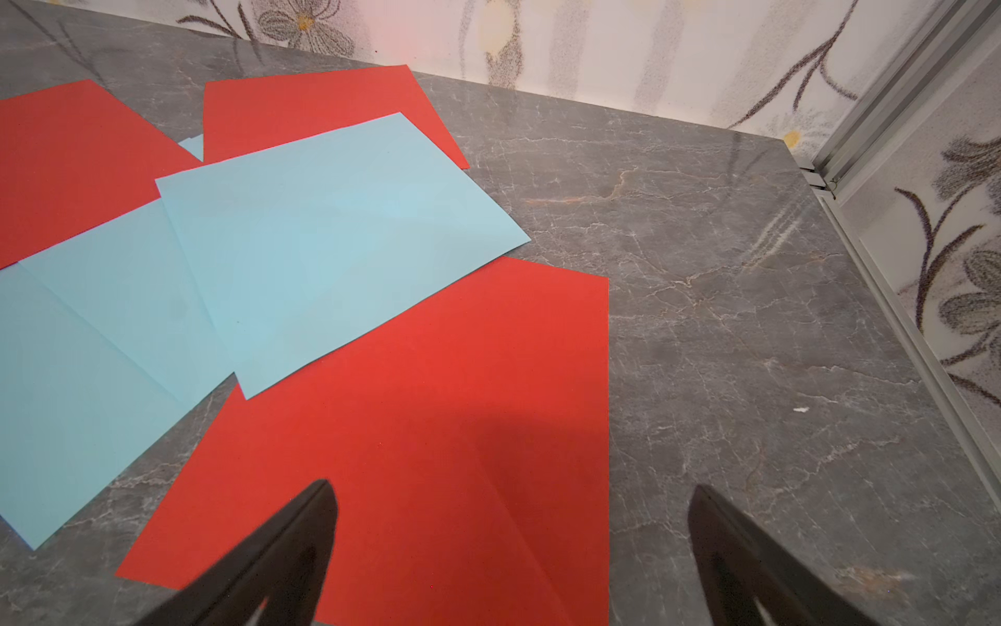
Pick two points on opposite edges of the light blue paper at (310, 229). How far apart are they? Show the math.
Physical size: about 20.3 cm
Edge pixels: (199, 291), (444, 155)
Size in the image = sqrt((444 - 199)^2 + (291 - 155)^2) = 280 px
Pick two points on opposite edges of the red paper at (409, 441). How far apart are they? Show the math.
Physical size: about 19.8 cm
Edge pixels: (202, 441), (608, 441)
Size in the image = 608 - 202 = 406 px
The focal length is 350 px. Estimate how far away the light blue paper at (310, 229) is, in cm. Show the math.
Depth = focal length * physical size / size in the image = 350 * 20.3 / 280 = 25.4 cm
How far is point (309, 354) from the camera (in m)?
0.195
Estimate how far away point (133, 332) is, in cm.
19.4
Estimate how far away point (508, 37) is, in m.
0.355
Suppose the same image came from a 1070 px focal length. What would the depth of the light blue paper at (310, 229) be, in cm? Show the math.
Depth = focal length * physical size / size in the image = 1070 * 20.3 / 280 = 77.6 cm
